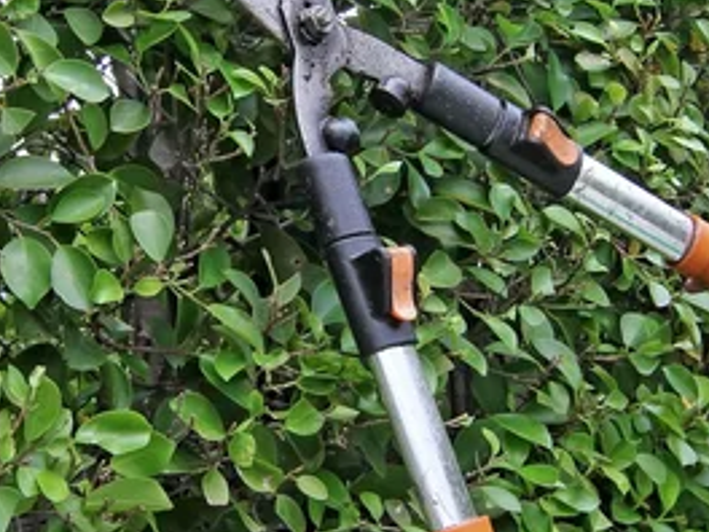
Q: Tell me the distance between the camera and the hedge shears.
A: 99.4 cm
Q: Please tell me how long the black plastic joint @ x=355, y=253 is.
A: 9.4 cm
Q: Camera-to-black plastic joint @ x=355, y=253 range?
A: 95.3 cm
